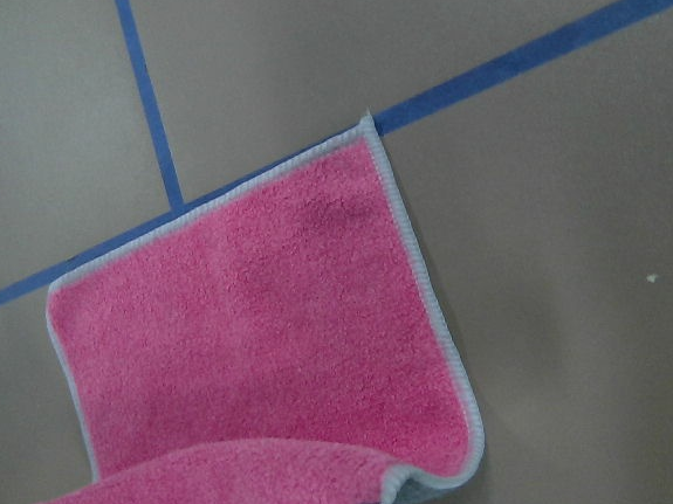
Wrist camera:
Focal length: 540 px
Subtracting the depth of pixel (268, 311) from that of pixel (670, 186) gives -3.2 inches.
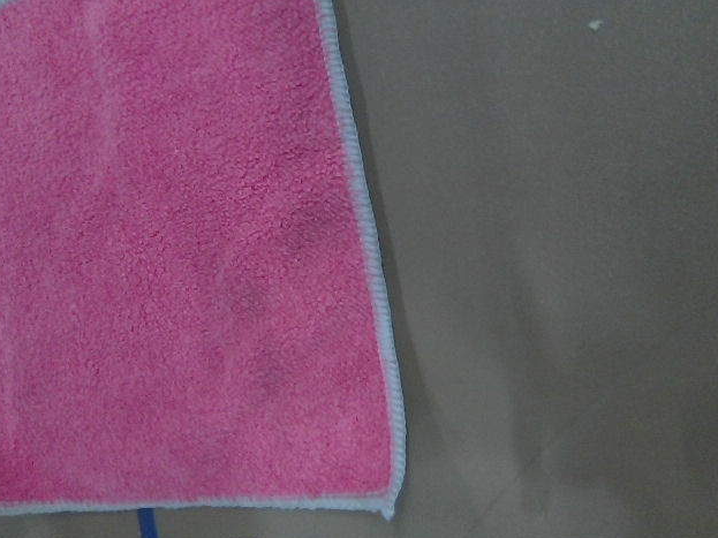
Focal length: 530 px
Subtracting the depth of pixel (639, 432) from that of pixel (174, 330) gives 2.3 inches.
